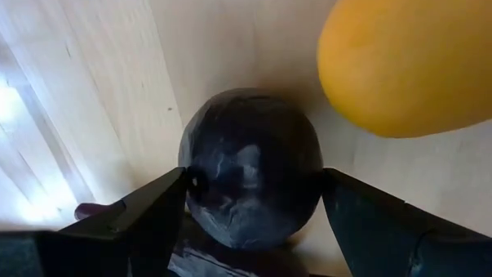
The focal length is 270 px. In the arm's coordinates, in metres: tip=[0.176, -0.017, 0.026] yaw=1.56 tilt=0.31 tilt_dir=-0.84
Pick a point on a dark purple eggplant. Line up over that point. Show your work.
Dark purple eggplant: pixel (251, 174)
Where the gripper would land: (257, 178)
Error right in the image ≈ 0.000 m
Error up in the image ≈ 0.015 m
Image right, in the arm's axes = (cos(yaw), sin(yaw)) = (cos(1.56), sin(1.56)) = (0.011, 1.000)
Image up, in the arm's axes = (-sin(yaw), cos(yaw)) = (-1.000, 0.011)
Move = error right · image right + error up · image up = 0.000 · (0.011, 1.000) + 0.015 · (-1.000, 0.011) = (-0.015, 0.000) m
Target = tip + move = (0.176, -0.017) + (-0.015, 0.000) = (0.161, -0.017) m
Distance to move = √((-0.015)² + 0.000²) = 0.015 m
Lined up before the move (within 0.02 m)? 0.015 < 0.02, so yes
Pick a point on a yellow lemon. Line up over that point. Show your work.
Yellow lemon: pixel (410, 56)
Where the gripper would land: (257, 178)
Error right in the image ≈ 0.039 m
Error up in the image ≈ 0.053 m
Image right, in the arm's axes = (cos(yaw), sin(yaw)) = (cos(1.56), sin(1.56)) = (0.011, 1.000)
Image up, in the arm's axes = (-sin(yaw), cos(yaw)) = (-1.000, 0.011)
Move = error right · image right + error up · image up = 0.039 · (0.011, 1.000) + 0.053 · (-1.000, 0.011) = (-0.053, 0.040) m
Target = tip + move = (0.176, -0.017) + (-0.053, 0.040) = (0.123, 0.023) m
Distance to move = √((-0.053)² + 0.040²) = 0.066 m
Lined up before the move (within 0.02 m)? 0.066 ≥ 0.02, so no
